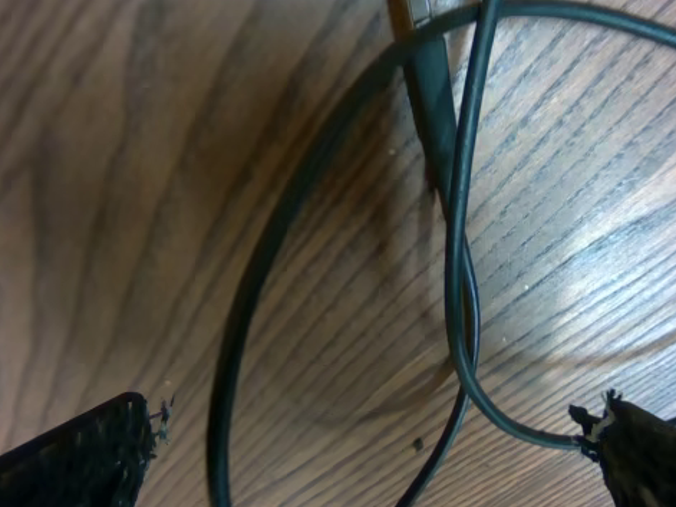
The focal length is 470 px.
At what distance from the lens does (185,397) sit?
16.0 cm

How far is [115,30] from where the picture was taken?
11.1cm

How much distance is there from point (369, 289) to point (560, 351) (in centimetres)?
6.7

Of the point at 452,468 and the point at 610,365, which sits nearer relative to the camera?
the point at 610,365

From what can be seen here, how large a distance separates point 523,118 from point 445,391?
0.299ft

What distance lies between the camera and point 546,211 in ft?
0.41

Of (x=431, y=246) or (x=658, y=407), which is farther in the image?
(x=658, y=407)

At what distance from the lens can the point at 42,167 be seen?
12.7cm

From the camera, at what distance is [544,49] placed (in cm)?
10.7

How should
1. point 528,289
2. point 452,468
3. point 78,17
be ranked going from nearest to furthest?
point 78,17 < point 528,289 < point 452,468

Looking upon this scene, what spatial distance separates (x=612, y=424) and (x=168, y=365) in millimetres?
127

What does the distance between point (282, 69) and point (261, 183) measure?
0.03m

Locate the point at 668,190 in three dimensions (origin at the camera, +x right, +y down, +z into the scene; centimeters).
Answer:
(9.1, -1.8, 12.1)

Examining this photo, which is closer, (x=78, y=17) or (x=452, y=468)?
(x=78, y=17)

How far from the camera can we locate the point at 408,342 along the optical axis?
147 mm

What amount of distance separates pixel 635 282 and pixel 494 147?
64mm

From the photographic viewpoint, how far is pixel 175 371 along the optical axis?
155 mm

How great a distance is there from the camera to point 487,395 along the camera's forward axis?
155mm

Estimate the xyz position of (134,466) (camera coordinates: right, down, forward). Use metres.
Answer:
(-0.039, 0.041, 0.093)

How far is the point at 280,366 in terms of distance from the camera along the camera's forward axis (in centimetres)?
15.3

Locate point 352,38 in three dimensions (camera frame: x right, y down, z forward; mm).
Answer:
(4, -50, 109)

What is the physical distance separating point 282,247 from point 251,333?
3.2cm

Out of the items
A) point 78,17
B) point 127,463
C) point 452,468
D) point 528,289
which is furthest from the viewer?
point 452,468
